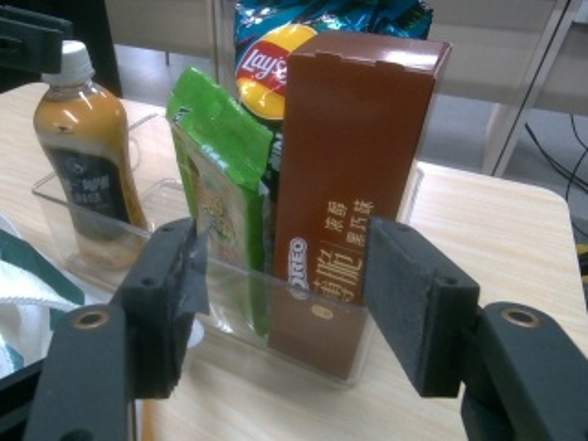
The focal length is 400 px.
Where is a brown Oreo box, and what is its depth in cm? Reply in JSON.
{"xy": [361, 76], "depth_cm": 14.2}
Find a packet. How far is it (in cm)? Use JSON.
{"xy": [221, 138], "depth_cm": 20.3}
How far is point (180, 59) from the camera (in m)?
2.743
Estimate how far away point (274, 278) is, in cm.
21.7
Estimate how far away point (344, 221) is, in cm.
17.9
